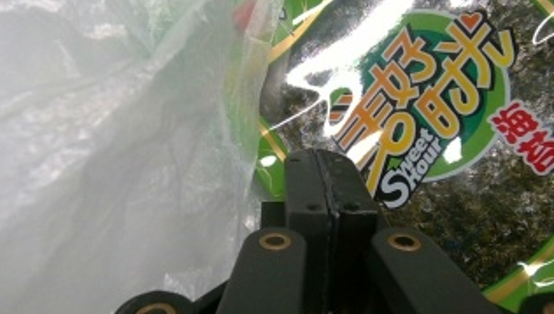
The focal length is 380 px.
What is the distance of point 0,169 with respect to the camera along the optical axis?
114mm

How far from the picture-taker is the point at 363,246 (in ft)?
0.263

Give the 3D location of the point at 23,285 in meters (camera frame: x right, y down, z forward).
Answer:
(-0.072, 0.036, 0.106)

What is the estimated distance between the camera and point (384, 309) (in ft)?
0.231

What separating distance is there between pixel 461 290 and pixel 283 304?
0.092ft

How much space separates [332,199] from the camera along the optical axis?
84 mm

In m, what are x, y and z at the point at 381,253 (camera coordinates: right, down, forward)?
(0.019, 0.018, 0.069)

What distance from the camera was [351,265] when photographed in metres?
0.080

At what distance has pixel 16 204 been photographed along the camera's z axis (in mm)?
111

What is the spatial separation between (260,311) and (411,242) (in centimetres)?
3.5

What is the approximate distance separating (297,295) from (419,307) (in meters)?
0.018

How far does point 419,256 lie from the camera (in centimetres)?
6.8

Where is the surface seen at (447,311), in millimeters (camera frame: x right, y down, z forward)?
(25, 22, 54)

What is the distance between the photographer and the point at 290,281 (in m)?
0.060

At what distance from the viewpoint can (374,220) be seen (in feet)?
0.262
